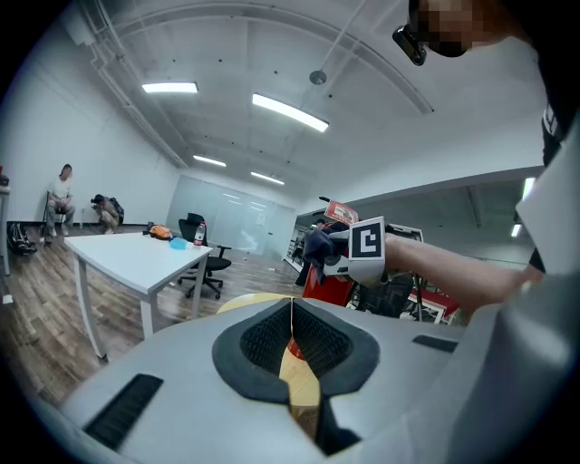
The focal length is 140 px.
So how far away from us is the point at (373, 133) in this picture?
Around 2.40 metres.
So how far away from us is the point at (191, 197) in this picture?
Around 4.91 metres.
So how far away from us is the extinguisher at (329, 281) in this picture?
Around 0.35 metres.
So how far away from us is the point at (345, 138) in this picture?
Around 2.87 metres.
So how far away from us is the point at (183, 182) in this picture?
Around 4.83 metres.
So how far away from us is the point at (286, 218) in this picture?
Around 6.03 metres.
